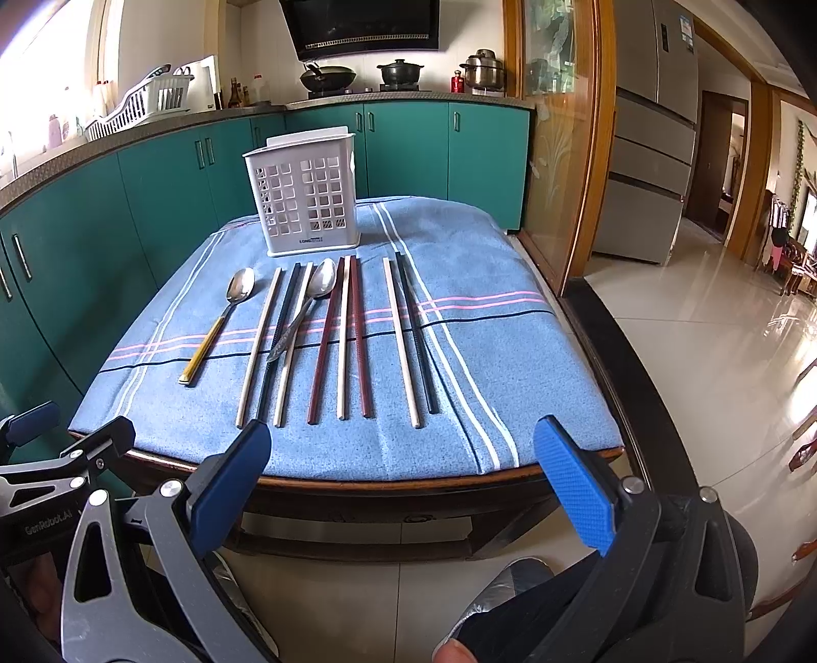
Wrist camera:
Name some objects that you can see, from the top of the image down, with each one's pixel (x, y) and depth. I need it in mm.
- stainless steel pot: [482, 70], 1320 mm
- black cooking pot: [399, 72], 1282 mm
- black cooking pot: [316, 79], 1249 mm
- white plastic basket: [302, 183], 358 mm
- dark red chopstick: [355, 275], 359 mm
- metal spoon: [321, 283], 337 mm
- metal spoon: [241, 284], 342 mm
- blue tablecloth: [503, 361], 253 mm
- black chopstick: [270, 366], 253 mm
- dark red chopstick: [318, 380], 241 mm
- black chopstick: [432, 405], 220 mm

